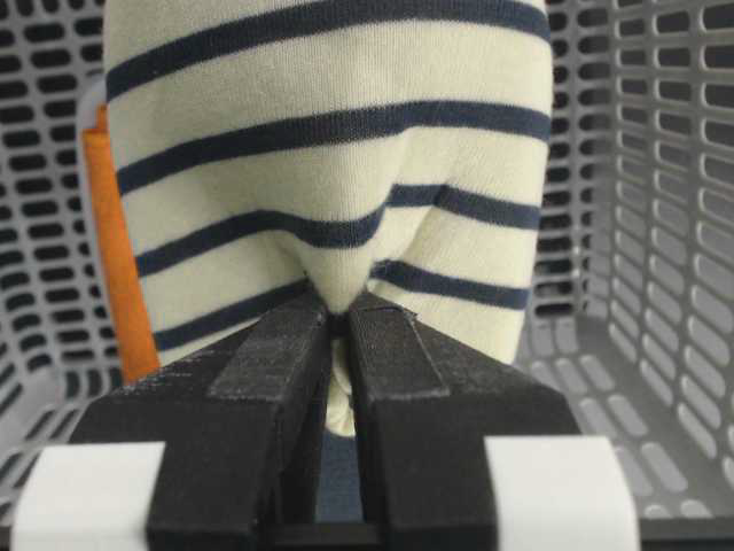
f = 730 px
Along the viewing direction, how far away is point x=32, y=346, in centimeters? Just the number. 46.7
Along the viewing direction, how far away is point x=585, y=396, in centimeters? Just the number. 40.9
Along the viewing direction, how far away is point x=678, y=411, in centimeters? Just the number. 35.9
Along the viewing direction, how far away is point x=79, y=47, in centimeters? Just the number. 39.6
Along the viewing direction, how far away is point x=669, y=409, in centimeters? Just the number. 37.3
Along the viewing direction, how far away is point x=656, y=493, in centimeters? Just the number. 33.8
